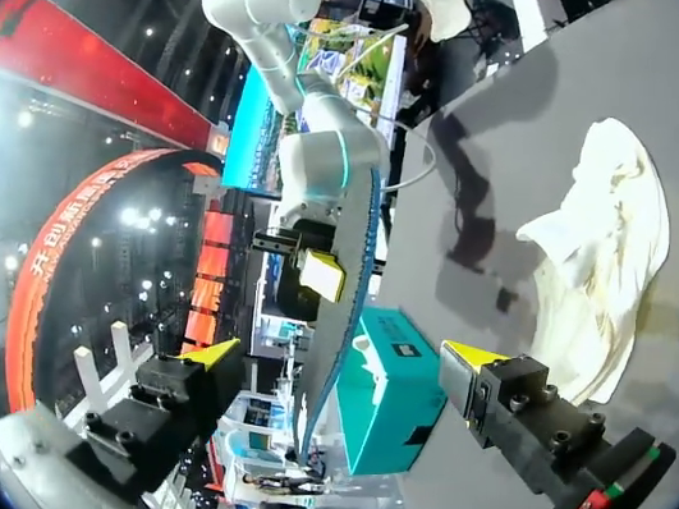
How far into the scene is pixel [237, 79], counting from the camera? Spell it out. five hundred ninety-three centimetres
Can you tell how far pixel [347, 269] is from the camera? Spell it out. sixteen centimetres
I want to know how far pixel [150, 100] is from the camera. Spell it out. three hundred twenty-four centimetres
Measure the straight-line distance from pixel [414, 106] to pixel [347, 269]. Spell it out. three hundred forty-nine centimetres
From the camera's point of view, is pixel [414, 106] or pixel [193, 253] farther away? pixel [193, 253]
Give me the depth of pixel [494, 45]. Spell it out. one hundred thirty-one centimetres
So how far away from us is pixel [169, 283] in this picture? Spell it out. five hundred sixty-nine centimetres
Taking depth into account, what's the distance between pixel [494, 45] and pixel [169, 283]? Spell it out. seven hundred twenty-six centimetres
